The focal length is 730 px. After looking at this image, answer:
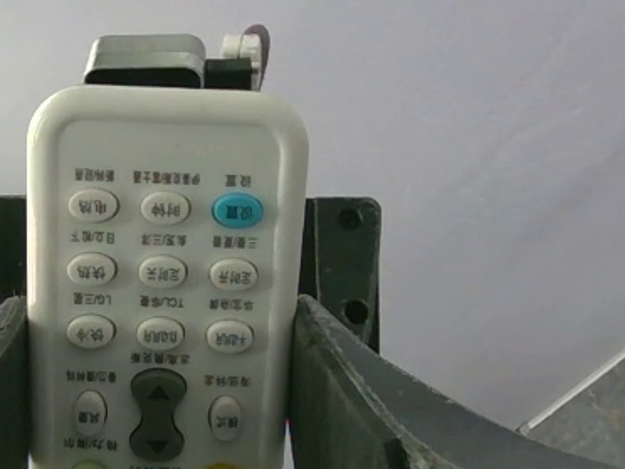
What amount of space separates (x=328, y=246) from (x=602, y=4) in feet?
1.650

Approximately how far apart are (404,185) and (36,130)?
23.82 inches

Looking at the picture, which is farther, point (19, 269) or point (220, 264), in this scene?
point (19, 269)

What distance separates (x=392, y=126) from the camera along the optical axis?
69.2 cm

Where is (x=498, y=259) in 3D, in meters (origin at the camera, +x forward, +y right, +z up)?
(0.726, 0.169, -0.023)

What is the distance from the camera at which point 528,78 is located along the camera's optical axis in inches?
26.46

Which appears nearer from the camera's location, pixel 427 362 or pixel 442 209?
pixel 442 209

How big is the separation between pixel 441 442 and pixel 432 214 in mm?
645

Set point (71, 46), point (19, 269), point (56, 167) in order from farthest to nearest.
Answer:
point (71, 46) > point (19, 269) > point (56, 167)

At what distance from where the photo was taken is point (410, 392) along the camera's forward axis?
0.098 metres

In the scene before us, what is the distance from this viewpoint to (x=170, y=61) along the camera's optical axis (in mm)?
241

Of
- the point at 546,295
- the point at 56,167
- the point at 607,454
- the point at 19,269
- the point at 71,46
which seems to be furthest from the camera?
the point at 546,295

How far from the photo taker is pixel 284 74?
2.241 feet

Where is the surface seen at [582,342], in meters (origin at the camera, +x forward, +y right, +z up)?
(0.745, 0.248, -0.101)

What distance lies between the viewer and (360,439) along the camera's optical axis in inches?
3.71

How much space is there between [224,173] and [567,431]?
1.918 feet

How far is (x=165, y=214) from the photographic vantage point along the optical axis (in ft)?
0.411

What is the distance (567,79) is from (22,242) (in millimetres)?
554

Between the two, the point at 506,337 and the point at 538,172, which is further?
the point at 506,337

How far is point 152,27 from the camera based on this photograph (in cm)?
67.7

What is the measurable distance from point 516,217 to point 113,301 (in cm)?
62.6

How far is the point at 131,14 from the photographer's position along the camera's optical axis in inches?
26.51

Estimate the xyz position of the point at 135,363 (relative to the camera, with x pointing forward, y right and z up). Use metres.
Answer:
(0.128, -0.032, -0.023)
